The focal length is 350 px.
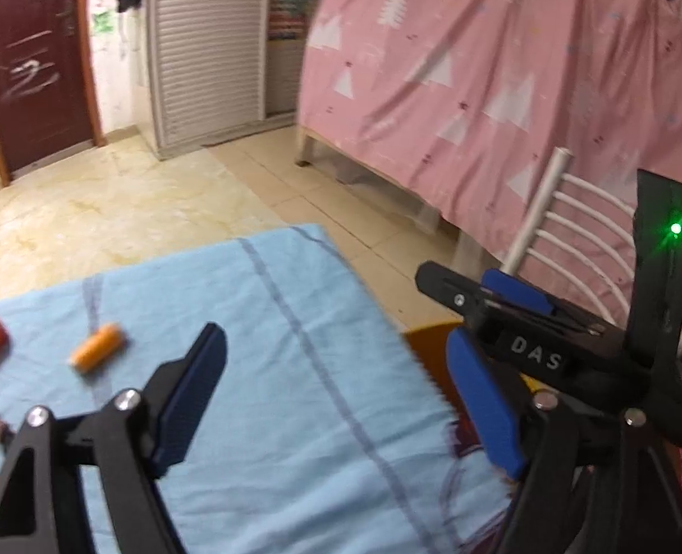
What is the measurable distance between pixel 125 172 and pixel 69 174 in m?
0.47

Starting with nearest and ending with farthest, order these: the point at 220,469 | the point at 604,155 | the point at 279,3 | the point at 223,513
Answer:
the point at 223,513
the point at 220,469
the point at 604,155
the point at 279,3

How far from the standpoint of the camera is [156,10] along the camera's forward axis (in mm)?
1209

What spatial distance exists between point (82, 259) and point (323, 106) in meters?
1.39

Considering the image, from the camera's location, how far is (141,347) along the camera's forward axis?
0.785ft

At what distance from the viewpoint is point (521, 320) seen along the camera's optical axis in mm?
122

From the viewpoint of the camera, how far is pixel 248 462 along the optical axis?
0.639ft

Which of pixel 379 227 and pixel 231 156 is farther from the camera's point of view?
pixel 231 156

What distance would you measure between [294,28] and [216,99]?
29.07 inches

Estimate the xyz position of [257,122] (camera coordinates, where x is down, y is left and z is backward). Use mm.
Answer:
(-1061, 581, -2178)

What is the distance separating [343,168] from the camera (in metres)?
1.86

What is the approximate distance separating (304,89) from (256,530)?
1864mm

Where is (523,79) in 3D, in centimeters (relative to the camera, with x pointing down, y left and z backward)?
(-69.0, -66.3, -96.4)

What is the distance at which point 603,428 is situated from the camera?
0.07m

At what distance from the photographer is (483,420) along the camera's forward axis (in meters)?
0.08

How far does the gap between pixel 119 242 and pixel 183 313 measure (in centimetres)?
140.4

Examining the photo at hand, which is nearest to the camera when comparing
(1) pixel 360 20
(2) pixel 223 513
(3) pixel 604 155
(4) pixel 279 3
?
(2) pixel 223 513

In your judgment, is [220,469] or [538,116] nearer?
[220,469]

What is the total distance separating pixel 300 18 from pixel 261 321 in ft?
7.85

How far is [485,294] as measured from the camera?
0.494ft

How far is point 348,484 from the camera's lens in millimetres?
191

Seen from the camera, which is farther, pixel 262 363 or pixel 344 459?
pixel 262 363

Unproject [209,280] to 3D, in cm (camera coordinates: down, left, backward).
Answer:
(0.5, 11.9, -29.7)
